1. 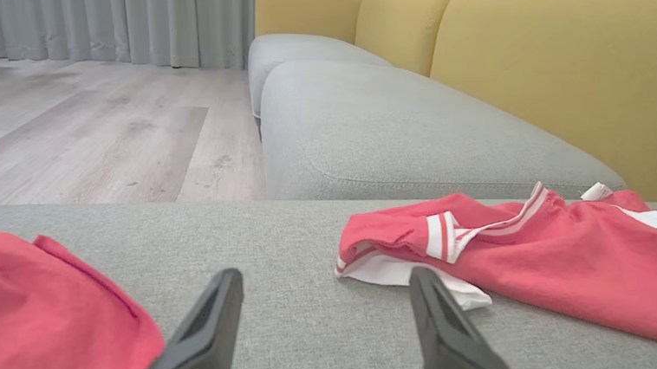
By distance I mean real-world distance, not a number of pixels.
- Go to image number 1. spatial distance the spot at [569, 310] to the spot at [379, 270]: 11.6 cm
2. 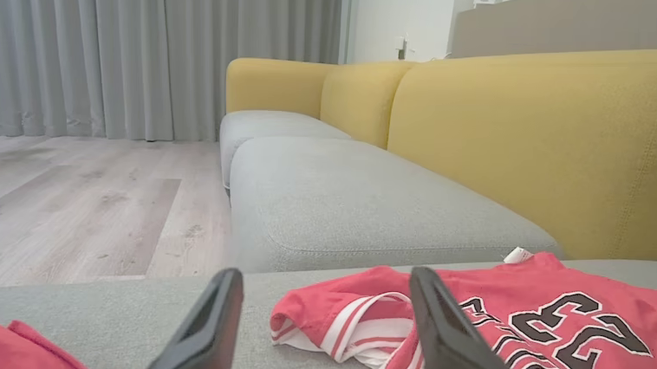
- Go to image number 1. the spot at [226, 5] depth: 337.3 cm
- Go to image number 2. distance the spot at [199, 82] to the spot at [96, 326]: 343.3 cm
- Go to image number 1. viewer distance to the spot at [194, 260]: 28.1 cm
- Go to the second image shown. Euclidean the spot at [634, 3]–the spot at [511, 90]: 39.0 cm
